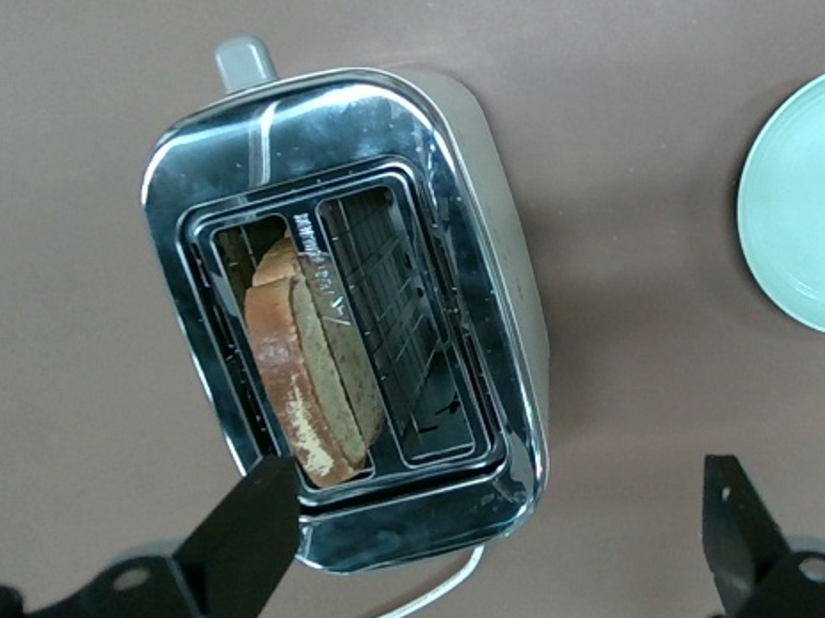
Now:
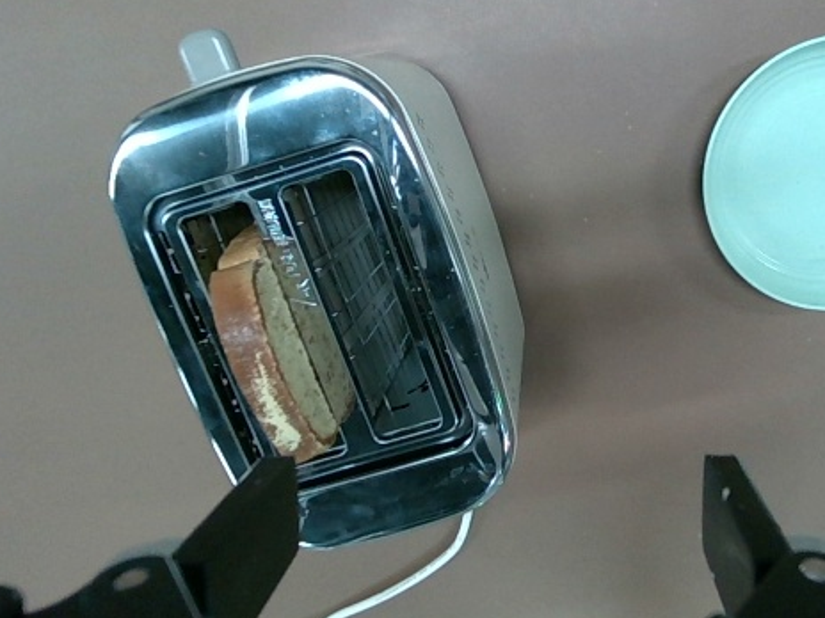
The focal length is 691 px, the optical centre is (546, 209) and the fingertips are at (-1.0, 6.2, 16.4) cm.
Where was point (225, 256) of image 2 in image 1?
[259, 272]
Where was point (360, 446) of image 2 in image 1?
[388, 470]
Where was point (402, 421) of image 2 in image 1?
[432, 445]
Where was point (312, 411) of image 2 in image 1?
[344, 434]
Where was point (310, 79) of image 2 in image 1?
[352, 91]
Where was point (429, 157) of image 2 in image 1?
[470, 174]
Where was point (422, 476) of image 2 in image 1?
[451, 503]
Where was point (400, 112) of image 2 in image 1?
[444, 128]
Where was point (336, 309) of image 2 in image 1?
[368, 328]
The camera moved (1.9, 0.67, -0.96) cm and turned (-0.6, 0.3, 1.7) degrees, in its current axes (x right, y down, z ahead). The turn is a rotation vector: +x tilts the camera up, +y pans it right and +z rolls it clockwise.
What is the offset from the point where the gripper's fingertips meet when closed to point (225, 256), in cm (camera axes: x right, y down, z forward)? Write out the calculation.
Match in image 1: (259, 272)
Lens distortion: small
Corrected for the turn = (259, 272) rotated by (0.6, -0.3, -1.7) degrees = (257, 273)
Disparity in x = 257 - 225 = 32 px
Pixels from centre = 257 - 546 = -289 px
Depth = (focal length * move right - pixels from centre * move ahead) / disparity = (691 * 1.9 - (-289) * (-0.96)) / 32 = (1312.9 - 277.44) / 32 = 1035.46 / 32 = 32.4 cm
Right of the camera = (x - centre x) * depth / focal length = (225 - 546) * 32.4 / 691 = -15.1 cm
Down from the camera = (y - centre y) * depth / focal length = (256 - 209) * 32.4 / 691 = 2.2 cm
Offset = (right, down, depth) - fingertips = (-15.1, 2.2, 32.4) - (-1.0, 6.2, 16.4) = (-14.1, -4.0, 16.0) cm
Would closing now pinch that exact spot? no
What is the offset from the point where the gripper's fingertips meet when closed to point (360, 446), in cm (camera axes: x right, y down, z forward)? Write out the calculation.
Match in image 1: (388, 470)
Lens distortion: small
Corrected for the turn = (388, 470) rotated by (0.6, -0.3, -1.7) degrees = (393, 467)
Disparity in x = 393 - 360 = 33 px
Pixels from centre = 393 - 546 = -153 px
Depth = (focal length * move right - pixels from centre * move ahead) / disparity = (691 * 1.9 - (-153) * (-0.96)) / 33 = (1312.9 - 146.88) / 33 = 1166.02 / 33 = 35.3 cm
Right of the camera ~ -9.6 cm
Down from the camera ~ 12.2 cm
Offset = (right, down, depth) - fingertips = (-9.6, 12.2, 35.3) - (-1.0, 6.2, 16.4) = (-8.6, 6.0, 18.9) cm
Would closing now pinch that exact spot? no
